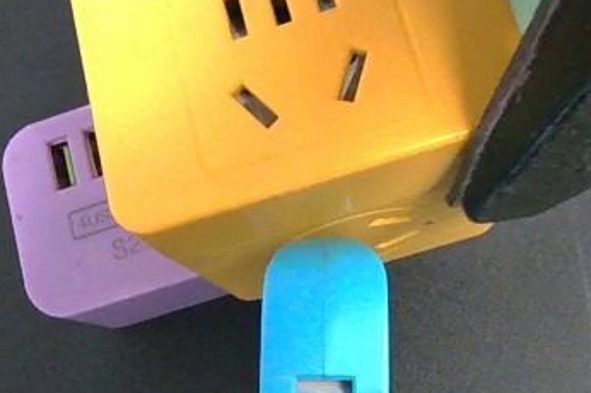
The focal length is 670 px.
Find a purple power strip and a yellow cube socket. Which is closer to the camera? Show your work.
Purple power strip: at (89, 272), depth ≈ 15.3 cm
Yellow cube socket: at (298, 41), depth ≈ 9.0 cm
Depths: 9.0 < 15.3
Closer to the camera: yellow cube socket
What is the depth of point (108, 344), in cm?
18.1
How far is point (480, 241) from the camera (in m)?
0.17
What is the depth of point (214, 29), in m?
0.09
